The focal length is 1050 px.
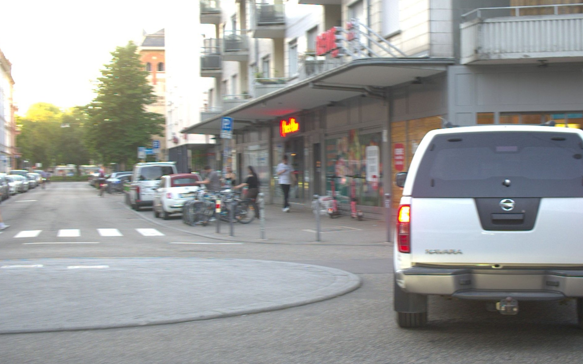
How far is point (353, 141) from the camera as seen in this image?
3087 cm

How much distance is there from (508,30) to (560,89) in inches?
68.5

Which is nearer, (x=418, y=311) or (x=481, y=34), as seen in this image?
(x=418, y=311)

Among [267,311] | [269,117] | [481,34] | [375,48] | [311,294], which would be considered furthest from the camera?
[269,117]

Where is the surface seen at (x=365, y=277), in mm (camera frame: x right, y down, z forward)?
(926, 1181, 13074)

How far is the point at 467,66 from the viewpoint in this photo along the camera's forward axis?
22284mm

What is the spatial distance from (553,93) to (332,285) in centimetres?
1130

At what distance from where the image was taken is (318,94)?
2996 centimetres

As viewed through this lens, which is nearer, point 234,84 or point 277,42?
point 277,42

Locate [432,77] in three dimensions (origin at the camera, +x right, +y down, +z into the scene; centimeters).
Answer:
(321, -235, 2389)

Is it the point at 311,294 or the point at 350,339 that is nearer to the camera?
the point at 350,339

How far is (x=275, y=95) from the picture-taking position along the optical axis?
121ft

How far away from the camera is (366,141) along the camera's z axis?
29490mm

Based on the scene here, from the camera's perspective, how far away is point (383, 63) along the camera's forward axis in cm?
2207

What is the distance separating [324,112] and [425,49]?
11.8m

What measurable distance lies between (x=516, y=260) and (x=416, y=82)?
17439mm

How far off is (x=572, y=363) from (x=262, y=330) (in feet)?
9.00

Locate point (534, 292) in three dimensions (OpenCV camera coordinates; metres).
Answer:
(1.83, 0.83, 7.94)

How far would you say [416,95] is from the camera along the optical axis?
25100mm

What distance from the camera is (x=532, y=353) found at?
8165 mm

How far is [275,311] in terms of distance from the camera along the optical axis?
1028 centimetres

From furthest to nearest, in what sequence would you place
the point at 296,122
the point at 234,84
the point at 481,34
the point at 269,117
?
the point at 234,84
the point at 269,117
the point at 296,122
the point at 481,34

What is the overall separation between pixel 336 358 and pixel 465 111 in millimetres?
14889
